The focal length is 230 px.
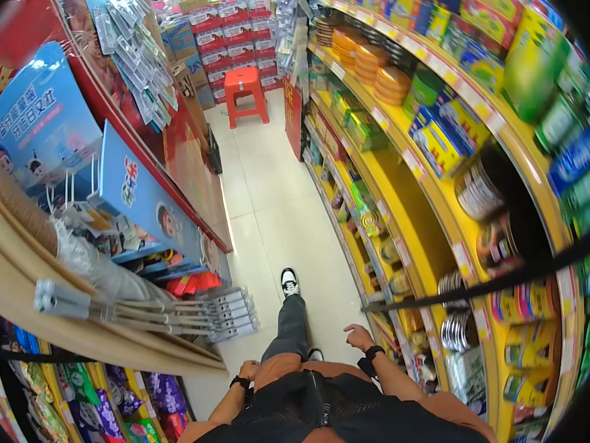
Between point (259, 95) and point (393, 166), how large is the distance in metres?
1.322

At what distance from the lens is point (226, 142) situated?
1.729 metres

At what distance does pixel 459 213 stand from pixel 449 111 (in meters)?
0.251

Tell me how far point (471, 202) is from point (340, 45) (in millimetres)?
666

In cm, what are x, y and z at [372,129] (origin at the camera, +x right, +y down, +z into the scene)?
(29.8, -34.1, 77.1)

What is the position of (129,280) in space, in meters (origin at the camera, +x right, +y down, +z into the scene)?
(-0.560, 0.207, 0.605)

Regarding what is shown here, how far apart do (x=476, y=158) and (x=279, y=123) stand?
1.691 meters

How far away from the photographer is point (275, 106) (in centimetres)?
187.1

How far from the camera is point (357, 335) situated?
58.2 cm

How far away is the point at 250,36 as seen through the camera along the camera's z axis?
1422mm

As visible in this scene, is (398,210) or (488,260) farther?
(398,210)

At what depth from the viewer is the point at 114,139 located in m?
0.383

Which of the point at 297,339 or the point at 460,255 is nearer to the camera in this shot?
the point at 460,255

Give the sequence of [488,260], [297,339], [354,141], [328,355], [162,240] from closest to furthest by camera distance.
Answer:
[488,260]
[162,240]
[297,339]
[354,141]
[328,355]

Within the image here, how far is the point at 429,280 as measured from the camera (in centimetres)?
63.9

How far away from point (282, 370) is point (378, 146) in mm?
865

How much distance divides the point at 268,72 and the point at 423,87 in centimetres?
178.0

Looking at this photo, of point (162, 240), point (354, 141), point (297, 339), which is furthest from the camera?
point (354, 141)

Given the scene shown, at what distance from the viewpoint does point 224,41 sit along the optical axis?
4.427ft

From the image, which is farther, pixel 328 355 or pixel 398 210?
pixel 328 355

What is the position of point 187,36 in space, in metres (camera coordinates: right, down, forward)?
(-0.797, -1.421, 1.155)

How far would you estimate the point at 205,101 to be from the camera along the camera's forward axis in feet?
5.843

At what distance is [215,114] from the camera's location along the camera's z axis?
1.816 metres
